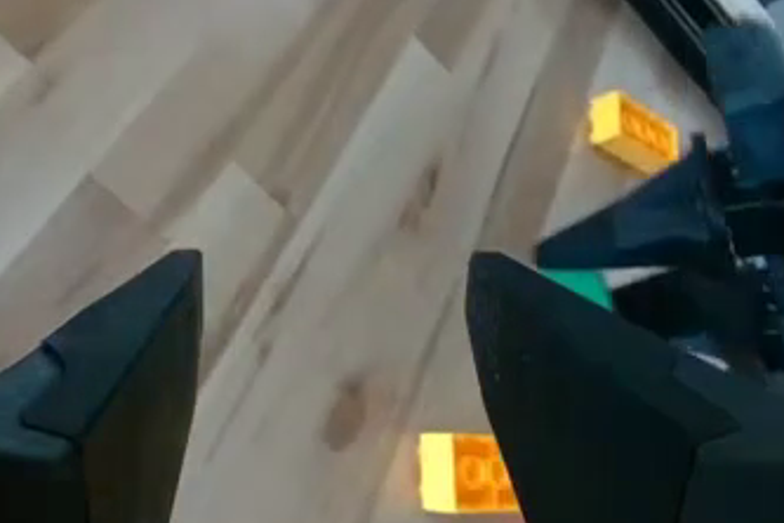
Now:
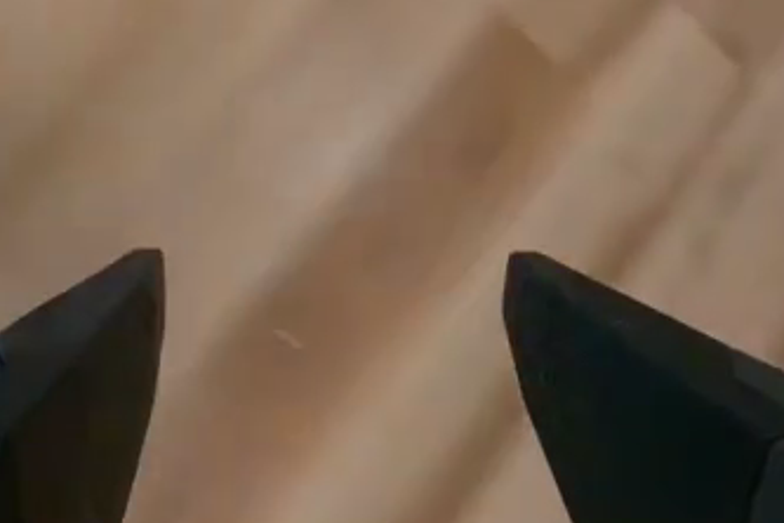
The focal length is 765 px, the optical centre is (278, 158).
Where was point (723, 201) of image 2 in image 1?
[277, 311]
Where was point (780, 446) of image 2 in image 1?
on the gripper
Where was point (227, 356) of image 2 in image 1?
out of view
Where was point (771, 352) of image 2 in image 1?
[321, 424]
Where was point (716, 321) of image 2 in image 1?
[277, 406]
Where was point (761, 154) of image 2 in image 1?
[304, 272]
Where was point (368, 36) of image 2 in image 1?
out of view
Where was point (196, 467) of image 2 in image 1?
out of view
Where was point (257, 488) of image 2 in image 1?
out of view
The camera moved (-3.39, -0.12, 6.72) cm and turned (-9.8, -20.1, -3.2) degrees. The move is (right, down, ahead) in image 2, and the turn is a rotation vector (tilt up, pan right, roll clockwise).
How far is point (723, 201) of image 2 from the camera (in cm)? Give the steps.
Same point in image 1: (277, 311)
Lens distortion: small
Corrected for the turn = (277, 311) rotated by (9.8, 20.1, 3.2) degrees = (549, 190)
Shift in x = 549 - 723 = -174 px
Pixels from centre = 549 - 278 = 271 px
Depth = (focal length · move right - pixels from centre · move ahead) / shift = (765 · (-3.39) - 271 · 6.72) / (-174) = (-2593.35 - 1821.12) / (-174) = -4414.47 / (-174) = 25.4 cm
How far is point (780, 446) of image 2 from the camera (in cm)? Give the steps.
Same point in image 1: it moves with the camera, so can't triangulate
Depth by eye ≈ 5.8 cm
